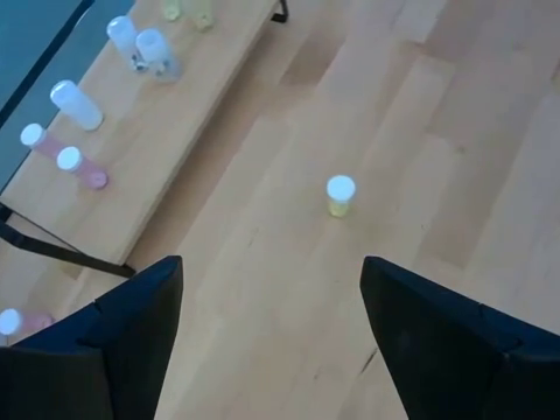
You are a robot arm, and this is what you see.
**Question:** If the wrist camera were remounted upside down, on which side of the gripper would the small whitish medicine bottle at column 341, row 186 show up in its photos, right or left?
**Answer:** left

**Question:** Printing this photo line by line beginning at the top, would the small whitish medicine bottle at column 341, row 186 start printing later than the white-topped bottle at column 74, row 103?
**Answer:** yes

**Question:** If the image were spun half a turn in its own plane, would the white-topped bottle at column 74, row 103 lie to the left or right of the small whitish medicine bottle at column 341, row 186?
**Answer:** right

